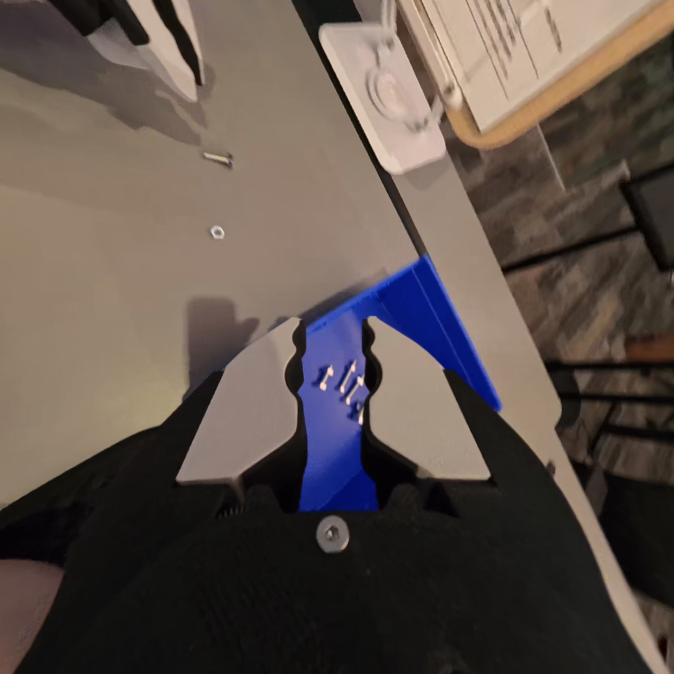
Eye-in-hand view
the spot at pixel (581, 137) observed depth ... 243cm
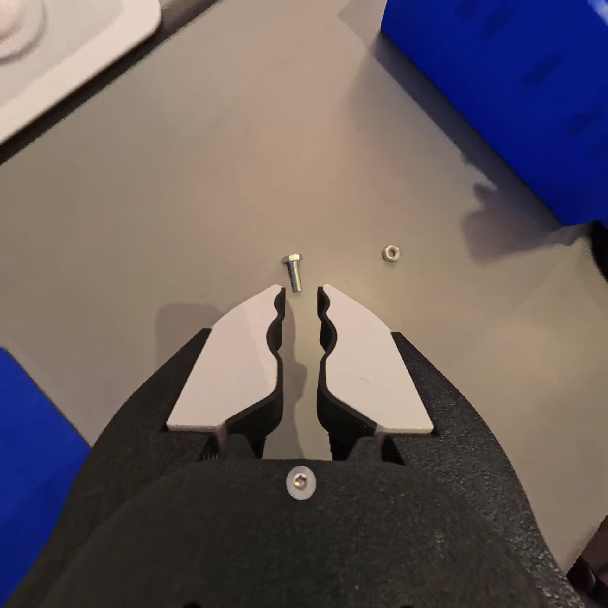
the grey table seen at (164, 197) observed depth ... 21cm
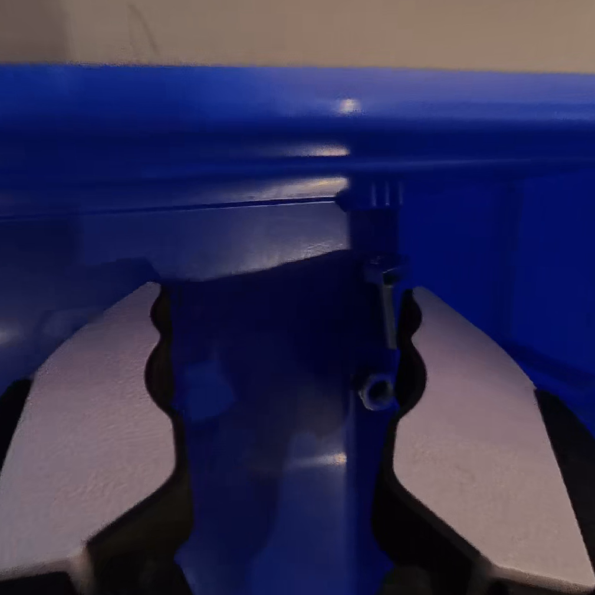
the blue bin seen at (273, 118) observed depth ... 5cm
